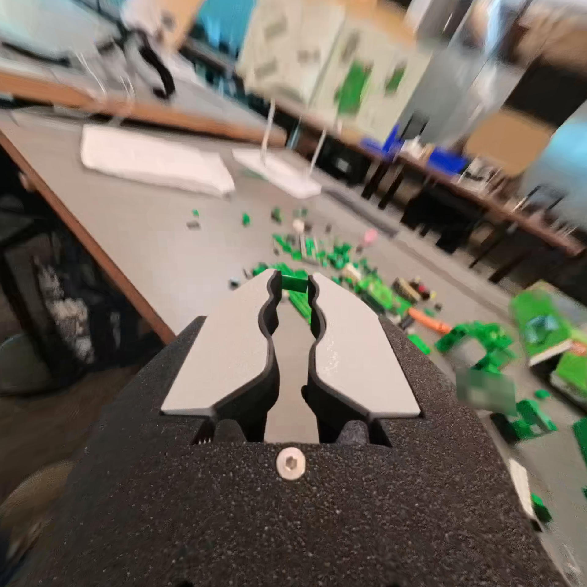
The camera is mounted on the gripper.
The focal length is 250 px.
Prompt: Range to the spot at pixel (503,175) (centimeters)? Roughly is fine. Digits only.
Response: 140

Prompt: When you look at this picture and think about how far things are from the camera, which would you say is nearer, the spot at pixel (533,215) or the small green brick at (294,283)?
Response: small green brick at (294,283)

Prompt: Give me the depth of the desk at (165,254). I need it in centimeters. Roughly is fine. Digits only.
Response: 29

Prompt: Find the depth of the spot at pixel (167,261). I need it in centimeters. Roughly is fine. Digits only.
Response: 28

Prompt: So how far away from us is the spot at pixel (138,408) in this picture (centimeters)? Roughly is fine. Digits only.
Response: 6

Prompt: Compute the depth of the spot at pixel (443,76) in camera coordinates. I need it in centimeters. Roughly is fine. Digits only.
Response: 304

